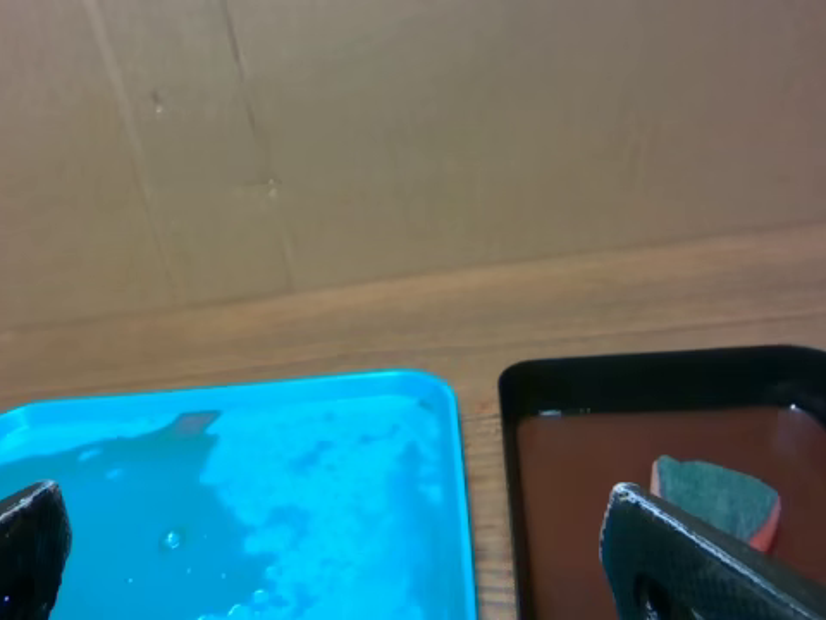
Sideways move to line up with the sponge near (x=718, y=493), please. Use cm. Tell me briefly.

18.2 centimeters to the right, roughly.

If the hand keeps moving straight where it points, how far until the fingertips are level with the sponge near (x=718, y=493)? Use cm. Tell me briefly.

13.2 centimeters ahead.

